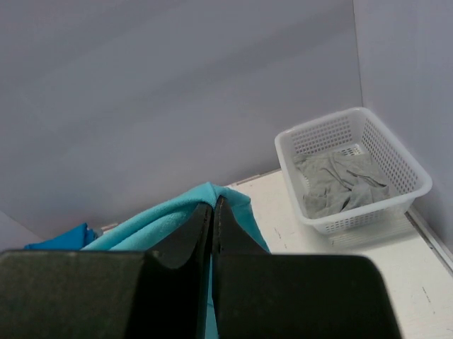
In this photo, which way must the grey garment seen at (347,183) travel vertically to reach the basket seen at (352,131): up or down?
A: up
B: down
A: up
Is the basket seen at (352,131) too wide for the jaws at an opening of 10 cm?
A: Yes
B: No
A: Yes
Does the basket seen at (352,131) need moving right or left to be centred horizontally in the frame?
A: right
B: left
B: left
